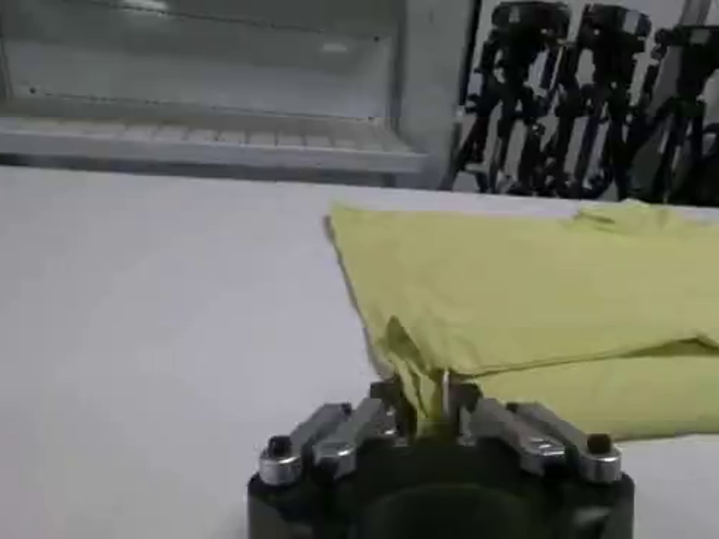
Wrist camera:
**Find the distance between the spot at pixel (708,343) and the lime cloth at (585,295). (in cm) Reply in plain English.**
About 8.2 centimeters, straight-line.

**The lime cloth at (585,295): more than 20 centimeters from the lens or not?**
Yes

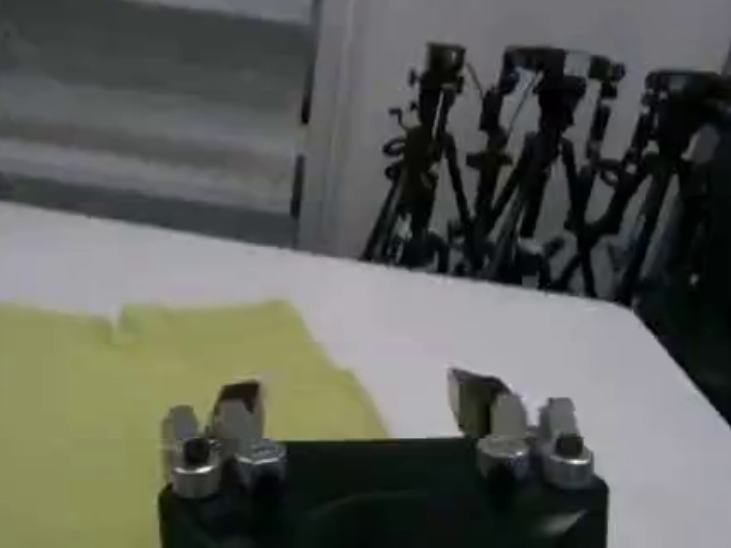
**Find the distance between the spot at pixel (314,197) and the spot at pixel (351,175). (in cm) Reply in plain English.**
About 53.8 centimeters, straight-line.

**The spot at pixel (351,175): more than 67 centimeters from the lens or not?**
Yes

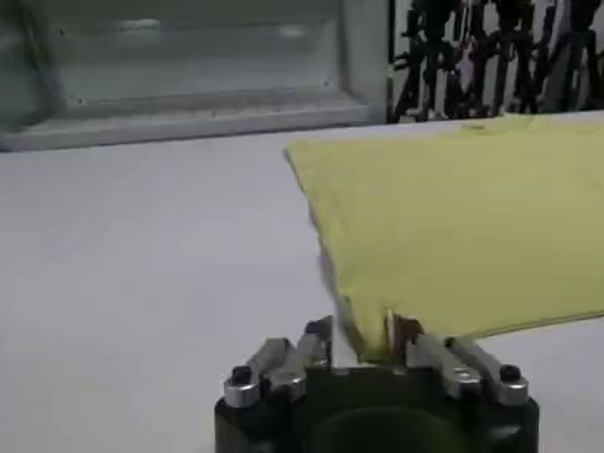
**Find the distance between the spot at pixel (480,85) and the T-shirt at (522,209). (in cm) Reply in plain English.**
About 105.6 centimeters, straight-line.

**The T-shirt at (522,209): more than 82 centimeters from the lens or not?**
No

